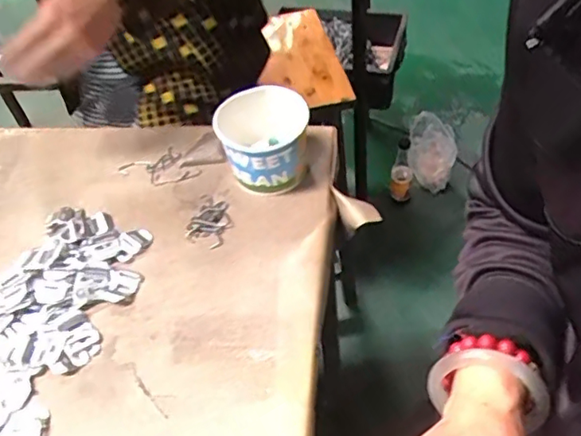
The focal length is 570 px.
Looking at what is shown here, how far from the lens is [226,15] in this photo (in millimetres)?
727

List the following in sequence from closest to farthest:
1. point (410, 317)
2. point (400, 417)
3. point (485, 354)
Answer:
point (485, 354) < point (400, 417) < point (410, 317)

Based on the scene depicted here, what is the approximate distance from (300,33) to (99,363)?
0.791 metres

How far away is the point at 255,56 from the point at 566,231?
63.1 cm

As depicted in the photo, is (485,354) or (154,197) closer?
(485,354)

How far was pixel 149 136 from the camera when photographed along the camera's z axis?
2.148ft

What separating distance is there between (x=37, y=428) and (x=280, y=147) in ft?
1.036

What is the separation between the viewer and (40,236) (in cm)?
59.7

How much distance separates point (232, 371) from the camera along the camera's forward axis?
0.467m

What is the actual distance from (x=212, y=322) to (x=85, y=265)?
0.461 ft

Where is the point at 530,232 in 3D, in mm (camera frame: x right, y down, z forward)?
(161, 10, 381)

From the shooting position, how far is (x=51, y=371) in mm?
482

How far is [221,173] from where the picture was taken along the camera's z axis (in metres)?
0.621

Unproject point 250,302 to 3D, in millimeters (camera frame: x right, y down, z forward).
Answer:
(-36, 76, 508)

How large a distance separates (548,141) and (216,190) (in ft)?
1.298

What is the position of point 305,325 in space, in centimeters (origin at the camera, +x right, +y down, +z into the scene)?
(1.3, 9.3, 49.1)

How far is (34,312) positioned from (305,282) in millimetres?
248

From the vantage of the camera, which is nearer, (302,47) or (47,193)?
(47,193)

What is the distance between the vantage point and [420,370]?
134.5cm

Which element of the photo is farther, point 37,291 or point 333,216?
point 333,216

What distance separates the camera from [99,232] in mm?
577

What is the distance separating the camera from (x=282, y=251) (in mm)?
541

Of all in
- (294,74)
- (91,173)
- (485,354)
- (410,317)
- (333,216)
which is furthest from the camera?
(410,317)
